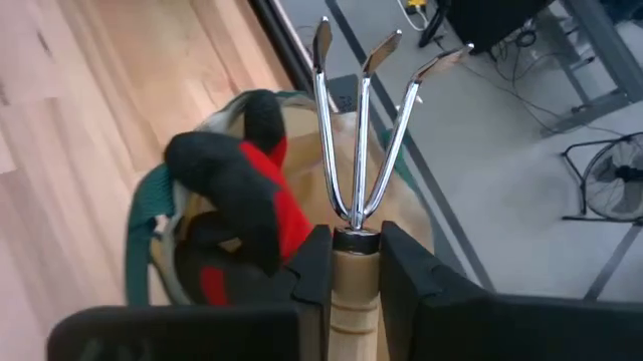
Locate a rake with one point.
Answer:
[359, 150]

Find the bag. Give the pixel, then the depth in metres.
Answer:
(300, 130), 0.220 metres

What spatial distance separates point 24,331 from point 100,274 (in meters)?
0.051

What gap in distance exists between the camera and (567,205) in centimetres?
206.8

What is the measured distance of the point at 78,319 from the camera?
34mm

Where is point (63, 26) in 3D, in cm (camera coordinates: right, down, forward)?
(-22.0, -13.5, 27.8)

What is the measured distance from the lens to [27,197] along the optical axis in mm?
232

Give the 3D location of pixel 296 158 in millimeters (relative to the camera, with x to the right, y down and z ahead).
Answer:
(-17, -18, 250)

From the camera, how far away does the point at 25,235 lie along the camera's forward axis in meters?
0.226

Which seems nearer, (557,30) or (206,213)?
(206,213)

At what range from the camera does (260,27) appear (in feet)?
1.215

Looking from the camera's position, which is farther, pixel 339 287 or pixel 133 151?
pixel 133 151

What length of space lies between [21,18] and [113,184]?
0.158m

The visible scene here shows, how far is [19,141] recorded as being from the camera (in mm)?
241

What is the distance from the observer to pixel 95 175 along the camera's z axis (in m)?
0.255

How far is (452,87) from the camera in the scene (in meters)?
1.899

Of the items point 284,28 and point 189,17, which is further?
point 284,28

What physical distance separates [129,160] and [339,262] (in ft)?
0.795

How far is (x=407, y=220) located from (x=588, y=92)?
2.971m
